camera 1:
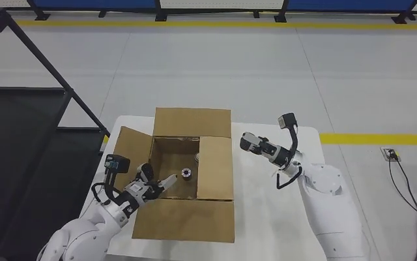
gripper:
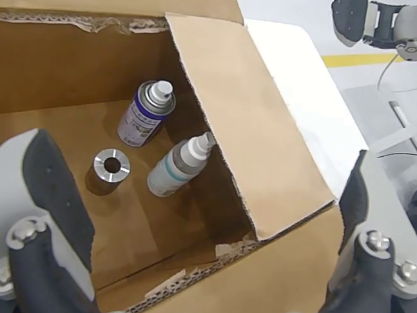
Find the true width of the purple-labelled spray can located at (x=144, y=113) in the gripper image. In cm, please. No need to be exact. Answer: 4cm
